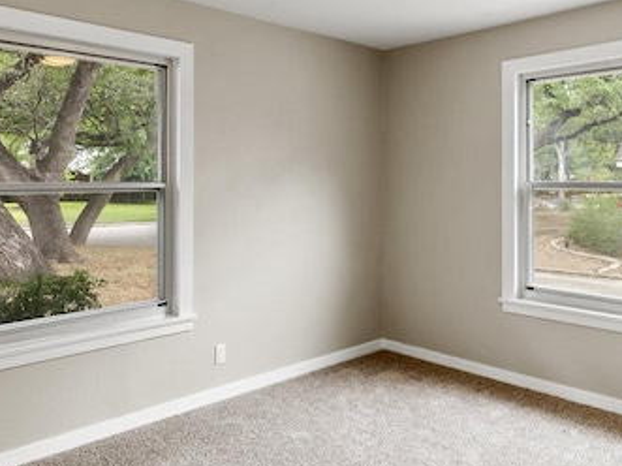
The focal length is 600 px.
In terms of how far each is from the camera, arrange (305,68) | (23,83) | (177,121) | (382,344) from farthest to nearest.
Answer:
(382,344)
(305,68)
(177,121)
(23,83)

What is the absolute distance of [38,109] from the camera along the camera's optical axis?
3.01 m

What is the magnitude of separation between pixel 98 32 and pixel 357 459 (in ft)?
8.25

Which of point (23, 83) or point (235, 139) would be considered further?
point (235, 139)

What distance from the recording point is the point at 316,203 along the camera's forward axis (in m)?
4.30

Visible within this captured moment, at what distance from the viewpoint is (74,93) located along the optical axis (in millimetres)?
3130

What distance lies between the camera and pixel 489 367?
4.18 m

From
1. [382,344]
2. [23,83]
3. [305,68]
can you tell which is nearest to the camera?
[23,83]

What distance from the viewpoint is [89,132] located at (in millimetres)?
3207

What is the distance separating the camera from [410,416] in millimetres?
3521

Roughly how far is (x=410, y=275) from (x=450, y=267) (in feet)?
1.23

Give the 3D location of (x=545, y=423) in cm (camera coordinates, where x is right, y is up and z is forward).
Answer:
(130, -104, 340)

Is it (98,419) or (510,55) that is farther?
(510,55)

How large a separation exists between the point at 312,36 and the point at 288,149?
2.74 ft

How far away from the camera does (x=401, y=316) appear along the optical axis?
187 inches

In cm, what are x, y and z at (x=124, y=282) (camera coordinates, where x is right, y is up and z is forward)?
(-105, -27, 343)

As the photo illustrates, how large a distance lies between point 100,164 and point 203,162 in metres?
0.60

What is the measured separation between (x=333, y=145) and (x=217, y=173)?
106cm

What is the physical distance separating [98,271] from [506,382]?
8.79 feet

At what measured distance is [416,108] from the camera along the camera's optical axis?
4461 millimetres

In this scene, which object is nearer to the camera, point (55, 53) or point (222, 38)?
point (55, 53)

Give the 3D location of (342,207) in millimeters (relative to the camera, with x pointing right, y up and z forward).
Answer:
(240, 198, 4497)

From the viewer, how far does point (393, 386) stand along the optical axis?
13.2 feet
